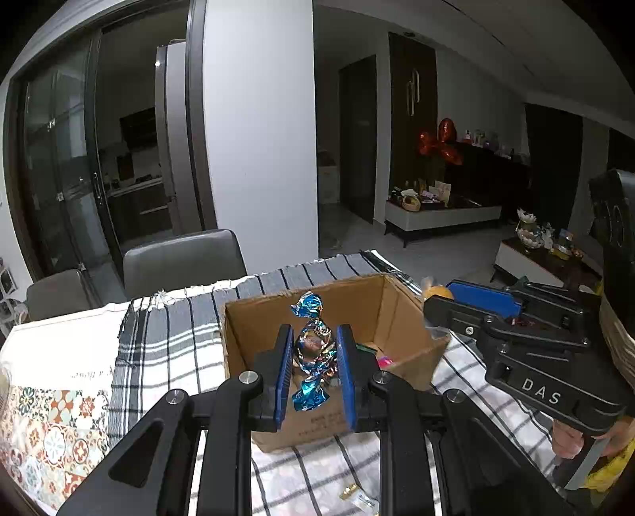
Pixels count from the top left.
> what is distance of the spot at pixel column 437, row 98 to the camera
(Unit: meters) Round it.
1.98 m
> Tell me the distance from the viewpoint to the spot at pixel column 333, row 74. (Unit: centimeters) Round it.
261 cm
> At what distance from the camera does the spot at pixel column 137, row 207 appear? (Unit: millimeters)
2516 mm
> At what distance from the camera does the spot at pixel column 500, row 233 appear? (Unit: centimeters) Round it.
273 cm
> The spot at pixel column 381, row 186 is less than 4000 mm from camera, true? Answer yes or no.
Yes
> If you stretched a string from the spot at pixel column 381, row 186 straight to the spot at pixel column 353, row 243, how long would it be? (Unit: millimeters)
757 mm
